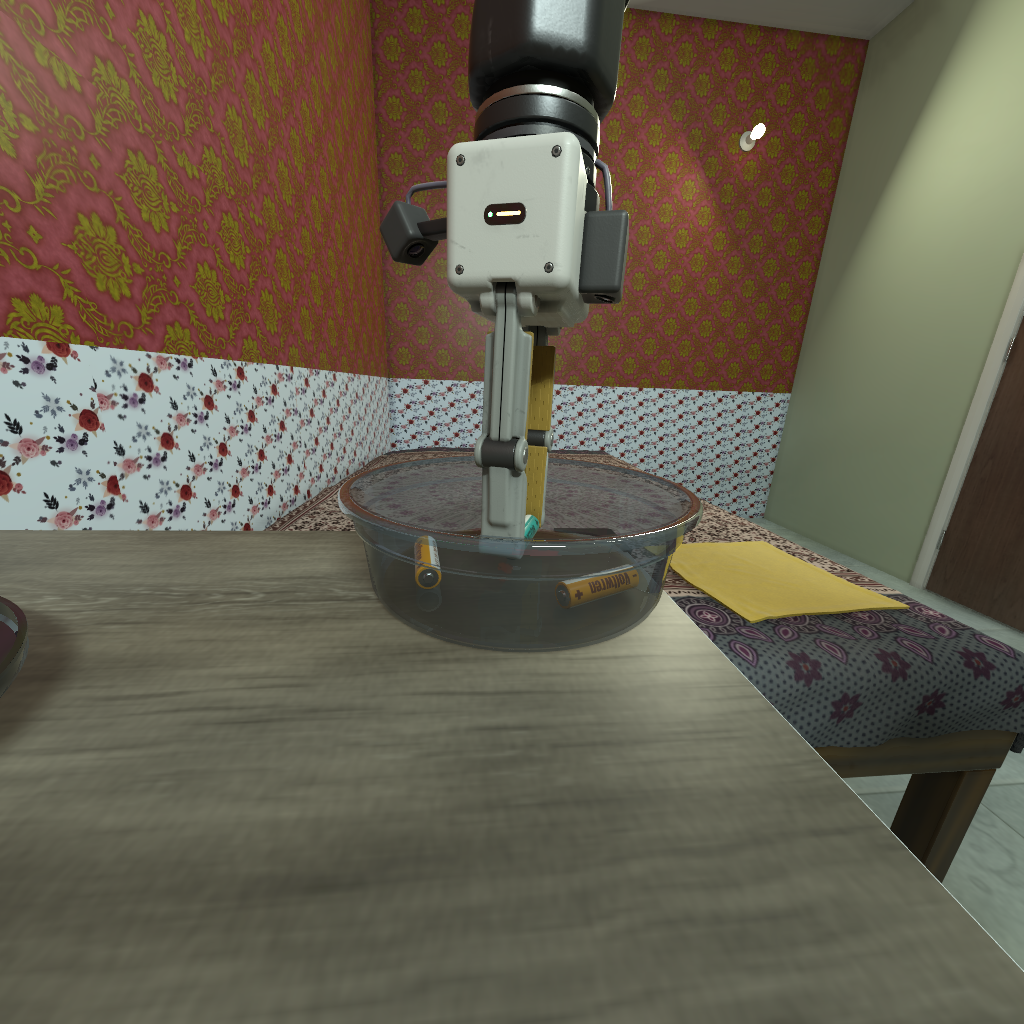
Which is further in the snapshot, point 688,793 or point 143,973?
point 688,793

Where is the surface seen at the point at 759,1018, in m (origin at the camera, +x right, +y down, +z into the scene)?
(0.046, 0.094, 0.076)

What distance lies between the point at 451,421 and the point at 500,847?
8.467ft

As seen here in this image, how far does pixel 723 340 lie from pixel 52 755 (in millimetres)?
3092

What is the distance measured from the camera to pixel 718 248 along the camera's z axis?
2427 millimetres

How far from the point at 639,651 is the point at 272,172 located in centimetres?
141.6

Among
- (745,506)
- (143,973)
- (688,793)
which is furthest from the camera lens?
(745,506)

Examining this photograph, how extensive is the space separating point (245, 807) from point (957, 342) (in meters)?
2.756

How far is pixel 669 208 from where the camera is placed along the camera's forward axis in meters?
2.342

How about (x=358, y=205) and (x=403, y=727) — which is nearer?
(x=403, y=727)

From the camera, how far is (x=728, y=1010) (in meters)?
0.077

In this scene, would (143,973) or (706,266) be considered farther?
(706,266)

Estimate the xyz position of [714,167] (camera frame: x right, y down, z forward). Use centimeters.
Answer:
(114.1, -194.1, 230.4)

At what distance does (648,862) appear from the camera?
0.101 meters

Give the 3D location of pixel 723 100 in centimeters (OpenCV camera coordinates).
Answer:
(114.7, -223.1, 221.7)

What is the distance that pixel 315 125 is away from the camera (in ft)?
4.298

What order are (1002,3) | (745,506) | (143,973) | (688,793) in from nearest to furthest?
(143,973) → (688,793) → (1002,3) → (745,506)

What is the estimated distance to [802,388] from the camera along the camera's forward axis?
263.0 centimetres

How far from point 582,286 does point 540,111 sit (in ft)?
0.235

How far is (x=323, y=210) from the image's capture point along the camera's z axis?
1385 mm

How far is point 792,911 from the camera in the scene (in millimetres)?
92

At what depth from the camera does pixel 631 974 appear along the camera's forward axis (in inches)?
3.21

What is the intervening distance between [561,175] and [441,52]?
2.891 meters
